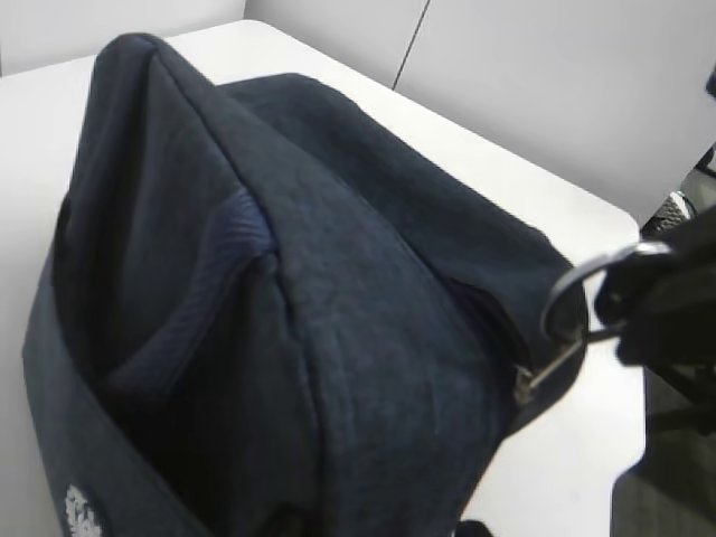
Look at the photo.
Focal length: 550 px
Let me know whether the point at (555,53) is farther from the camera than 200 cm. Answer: No
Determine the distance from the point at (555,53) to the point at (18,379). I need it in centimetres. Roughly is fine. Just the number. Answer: 65
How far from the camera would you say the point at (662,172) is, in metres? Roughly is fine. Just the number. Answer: 0.72
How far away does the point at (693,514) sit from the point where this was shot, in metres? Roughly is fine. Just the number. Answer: 1.15
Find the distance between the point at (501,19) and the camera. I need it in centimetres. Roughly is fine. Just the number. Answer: 68
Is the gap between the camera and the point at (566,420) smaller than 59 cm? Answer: Yes
